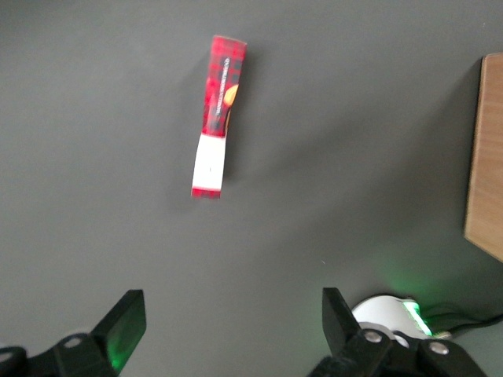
can u tell if the red cookie box at pixel (x=218, y=118) is left or right of gripper
Answer: Left
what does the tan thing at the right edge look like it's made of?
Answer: Wood, or a wood-look finish
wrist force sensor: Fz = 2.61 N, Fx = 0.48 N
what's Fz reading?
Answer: 2.61 N
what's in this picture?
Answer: A wrist-camera view of a narrow red plaid and white packet on a grey surface, with black gripper fingers at the bottom, a white object with a green light, and the edge of something wood-toned at the right.
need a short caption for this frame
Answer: Red plaid packet on grey surface
